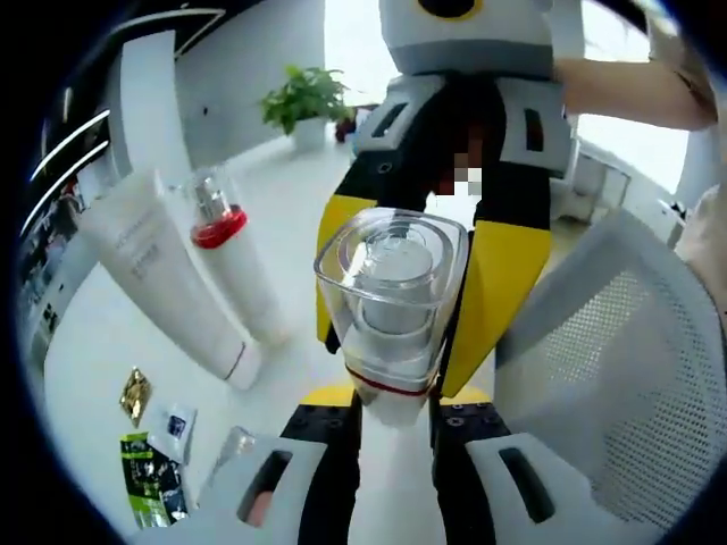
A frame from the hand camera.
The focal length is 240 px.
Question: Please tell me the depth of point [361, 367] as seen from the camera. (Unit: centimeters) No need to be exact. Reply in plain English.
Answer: Approximately 7 cm.

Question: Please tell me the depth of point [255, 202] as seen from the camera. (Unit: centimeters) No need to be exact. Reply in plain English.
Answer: Approximately 45 cm.

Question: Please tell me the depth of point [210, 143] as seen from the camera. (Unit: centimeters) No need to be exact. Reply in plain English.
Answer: Approximately 194 cm.

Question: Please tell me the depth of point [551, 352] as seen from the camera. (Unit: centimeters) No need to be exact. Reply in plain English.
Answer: Approximately 17 cm.

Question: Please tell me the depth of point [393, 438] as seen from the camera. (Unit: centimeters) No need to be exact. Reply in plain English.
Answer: Approximately 15 cm.

